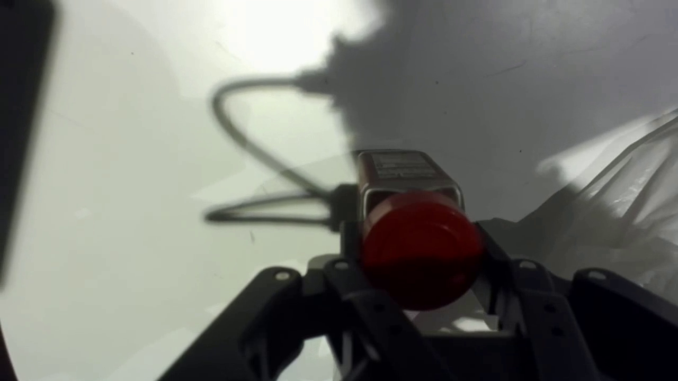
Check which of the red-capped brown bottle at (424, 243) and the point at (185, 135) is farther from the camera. It's the point at (185, 135).
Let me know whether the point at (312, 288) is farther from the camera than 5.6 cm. Yes.
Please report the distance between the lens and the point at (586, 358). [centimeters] The camera is 7.8 cm from the point at (586, 358).
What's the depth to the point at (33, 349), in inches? About 12.0 in from the camera.
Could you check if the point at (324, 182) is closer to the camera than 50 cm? Yes.
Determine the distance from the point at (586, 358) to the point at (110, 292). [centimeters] Straight line: 30.3 cm.
